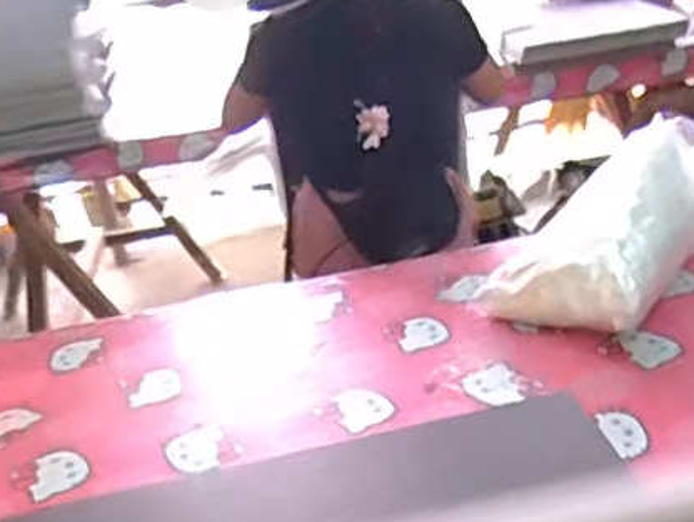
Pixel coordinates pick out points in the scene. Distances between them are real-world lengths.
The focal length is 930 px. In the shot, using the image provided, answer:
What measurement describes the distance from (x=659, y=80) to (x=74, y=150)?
1.338 m

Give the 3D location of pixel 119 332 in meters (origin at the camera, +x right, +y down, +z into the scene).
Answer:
(-0.294, 0.093, 1.213)

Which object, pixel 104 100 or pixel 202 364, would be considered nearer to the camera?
pixel 202 364

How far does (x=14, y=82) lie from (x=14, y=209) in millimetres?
299

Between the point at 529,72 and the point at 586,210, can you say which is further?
the point at 529,72

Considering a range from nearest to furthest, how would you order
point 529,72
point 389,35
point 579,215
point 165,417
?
point 165,417 → point 579,215 → point 389,35 → point 529,72

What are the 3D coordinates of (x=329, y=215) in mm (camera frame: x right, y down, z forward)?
(-31, -80, 1666)

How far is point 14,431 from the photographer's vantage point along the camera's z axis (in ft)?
3.423

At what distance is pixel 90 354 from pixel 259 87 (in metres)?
0.730

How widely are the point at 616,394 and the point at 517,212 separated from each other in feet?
5.319

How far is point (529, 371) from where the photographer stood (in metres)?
0.997

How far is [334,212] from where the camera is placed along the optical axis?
165.5 cm

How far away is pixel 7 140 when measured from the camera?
6.737 ft

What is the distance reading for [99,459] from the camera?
0.964 metres

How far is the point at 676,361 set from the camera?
38.44 inches

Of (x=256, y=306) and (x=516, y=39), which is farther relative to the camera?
(x=516, y=39)

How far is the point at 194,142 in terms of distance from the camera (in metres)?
2.111

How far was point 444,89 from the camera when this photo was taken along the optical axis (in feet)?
5.493

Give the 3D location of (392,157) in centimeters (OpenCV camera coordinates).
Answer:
(8.1, -18.2, 165.0)

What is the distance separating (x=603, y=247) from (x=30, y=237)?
4.882 feet

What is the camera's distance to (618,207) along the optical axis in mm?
1092

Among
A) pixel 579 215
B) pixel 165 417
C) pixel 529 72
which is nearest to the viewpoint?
pixel 165 417

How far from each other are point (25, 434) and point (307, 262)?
2.542 ft
